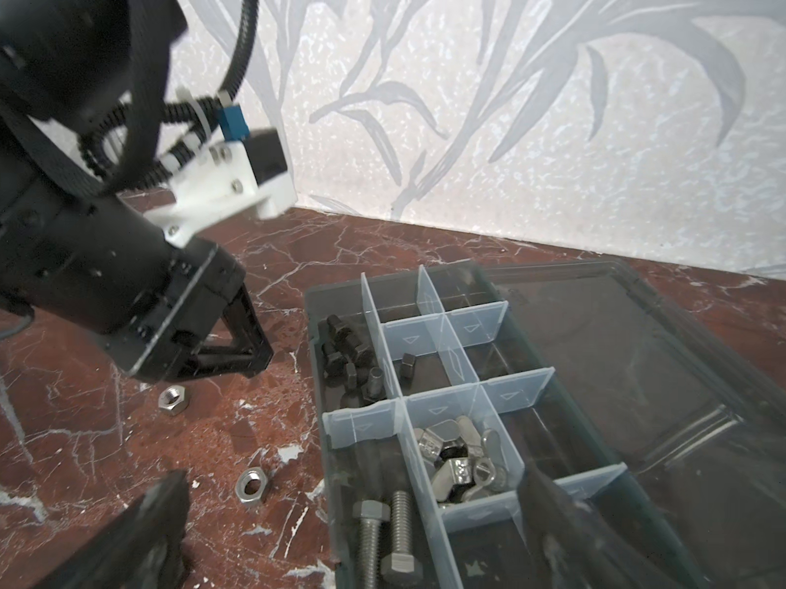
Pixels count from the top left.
Input: If you faced the camera, which of your ears, left or right, would be nearer to the dark-grey plastic organizer box located at (557, 352)? Format: JSON
Output: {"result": "left"}
Input: Suppose a sheet of paper hides the photo's left half. Would most of the dark-grey plastic organizer box located at (557, 352) be hidden? Format: JSON
Output: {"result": "no"}
